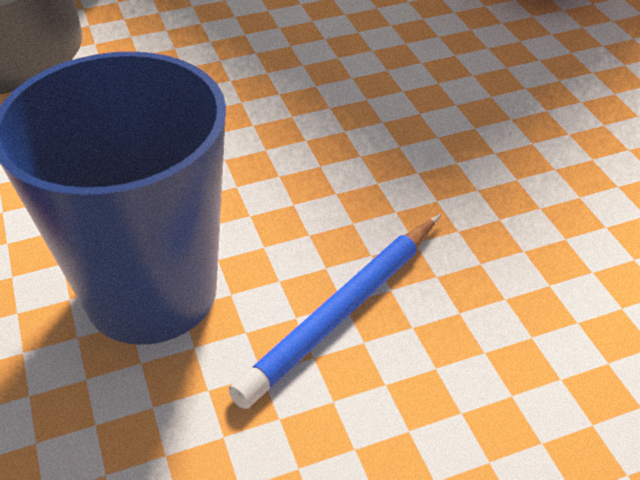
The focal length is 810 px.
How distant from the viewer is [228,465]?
0.904 feet

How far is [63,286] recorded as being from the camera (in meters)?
0.332

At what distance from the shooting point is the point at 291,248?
34.7 centimetres

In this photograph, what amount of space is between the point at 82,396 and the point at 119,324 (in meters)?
0.029

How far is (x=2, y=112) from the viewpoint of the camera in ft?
0.875

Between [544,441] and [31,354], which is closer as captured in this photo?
[544,441]

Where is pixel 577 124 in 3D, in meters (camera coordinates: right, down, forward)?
(0.130, -0.058, 0.406)

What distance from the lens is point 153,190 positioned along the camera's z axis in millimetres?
245

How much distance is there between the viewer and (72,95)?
0.292 metres

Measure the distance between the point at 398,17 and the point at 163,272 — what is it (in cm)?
26.5

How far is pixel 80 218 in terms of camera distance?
0.249 meters

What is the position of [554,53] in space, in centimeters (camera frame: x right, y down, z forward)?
(13.1, -10.4, 45.1)

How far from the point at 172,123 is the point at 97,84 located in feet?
0.099

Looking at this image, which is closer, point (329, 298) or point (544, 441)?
point (544, 441)

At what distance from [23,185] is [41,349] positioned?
0.088 metres

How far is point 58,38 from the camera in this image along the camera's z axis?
0.431 m

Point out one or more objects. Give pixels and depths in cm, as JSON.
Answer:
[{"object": "cup", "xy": [139, 227], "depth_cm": 25.5}]

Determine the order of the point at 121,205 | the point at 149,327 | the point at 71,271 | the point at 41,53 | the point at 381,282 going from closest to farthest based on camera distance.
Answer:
the point at 121,205 < the point at 71,271 < the point at 149,327 < the point at 381,282 < the point at 41,53
